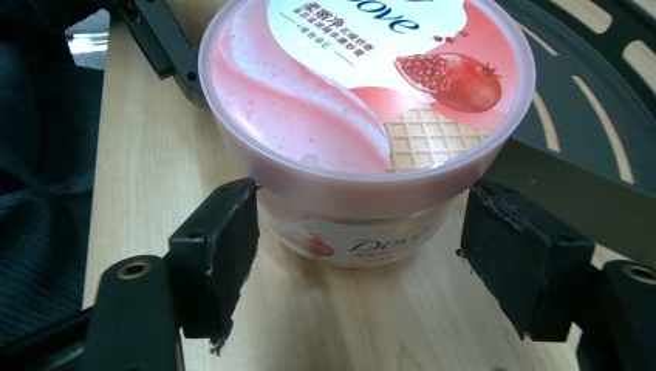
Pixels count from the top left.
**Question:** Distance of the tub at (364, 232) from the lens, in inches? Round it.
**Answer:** Its depth is about 3 in.

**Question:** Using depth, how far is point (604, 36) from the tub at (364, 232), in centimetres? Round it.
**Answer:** Looks like 28 cm.

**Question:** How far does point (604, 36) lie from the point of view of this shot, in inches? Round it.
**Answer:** It's 10 in away.

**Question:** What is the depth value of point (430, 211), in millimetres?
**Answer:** Approximately 83 mm.

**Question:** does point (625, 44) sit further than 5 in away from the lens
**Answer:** Yes

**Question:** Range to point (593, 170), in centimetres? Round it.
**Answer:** 15 cm.

